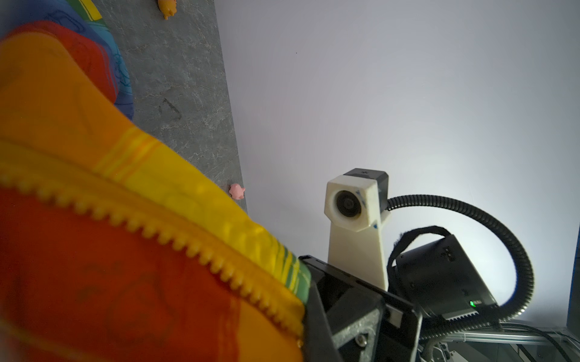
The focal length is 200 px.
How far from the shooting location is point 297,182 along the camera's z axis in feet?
2.071

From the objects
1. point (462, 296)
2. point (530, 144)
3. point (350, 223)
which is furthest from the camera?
point (530, 144)

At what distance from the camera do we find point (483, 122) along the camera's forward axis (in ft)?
1.766

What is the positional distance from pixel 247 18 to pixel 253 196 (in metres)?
0.465

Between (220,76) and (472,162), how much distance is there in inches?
27.97

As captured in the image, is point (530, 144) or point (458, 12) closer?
point (458, 12)

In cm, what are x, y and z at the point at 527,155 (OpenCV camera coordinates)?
(62.4, -5.5, 54.1)

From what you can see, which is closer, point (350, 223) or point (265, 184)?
point (350, 223)

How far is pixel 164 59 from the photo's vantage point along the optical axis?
337 mm

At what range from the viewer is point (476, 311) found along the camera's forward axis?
0.466ft

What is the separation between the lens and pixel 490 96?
0.522 meters

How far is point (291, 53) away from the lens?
0.550 meters

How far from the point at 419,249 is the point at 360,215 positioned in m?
0.093

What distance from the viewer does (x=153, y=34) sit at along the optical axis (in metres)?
0.319

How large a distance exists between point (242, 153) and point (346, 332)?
574mm

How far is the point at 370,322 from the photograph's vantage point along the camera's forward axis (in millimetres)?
98

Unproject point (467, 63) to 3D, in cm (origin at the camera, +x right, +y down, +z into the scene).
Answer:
(43.6, -26.9, 51.1)

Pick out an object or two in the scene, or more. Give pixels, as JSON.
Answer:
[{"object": "orange-yellow zipper strip", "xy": [175, 241]}]
